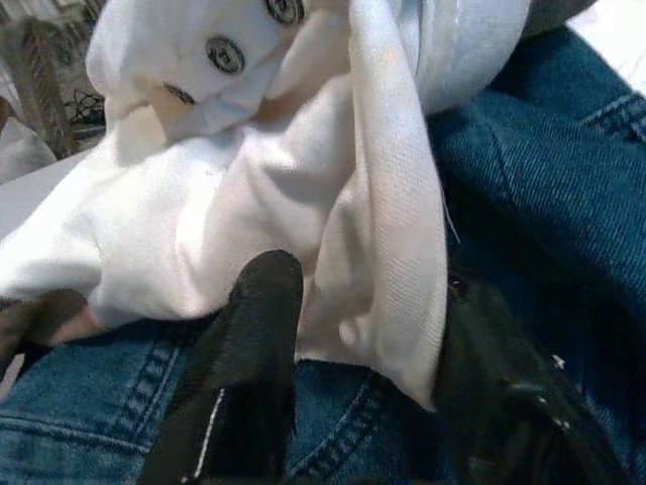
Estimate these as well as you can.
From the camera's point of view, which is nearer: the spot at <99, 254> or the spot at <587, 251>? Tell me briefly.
The spot at <587, 251> is nearer the lens.

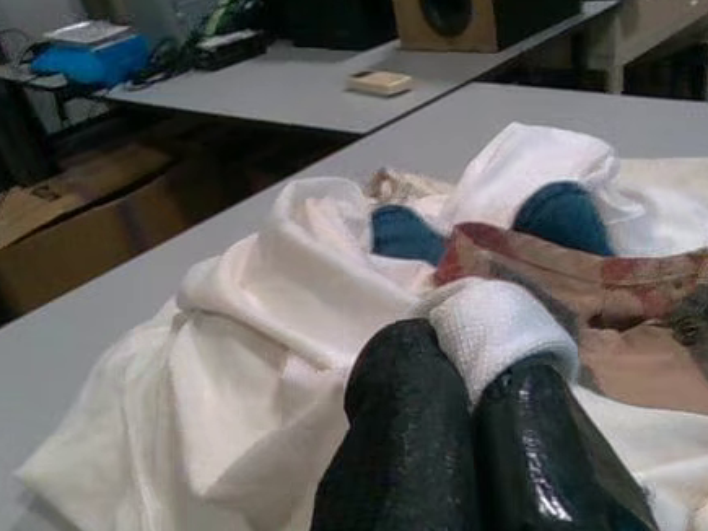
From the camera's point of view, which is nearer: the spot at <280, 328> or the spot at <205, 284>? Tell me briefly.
The spot at <280, 328> is nearer the lens.

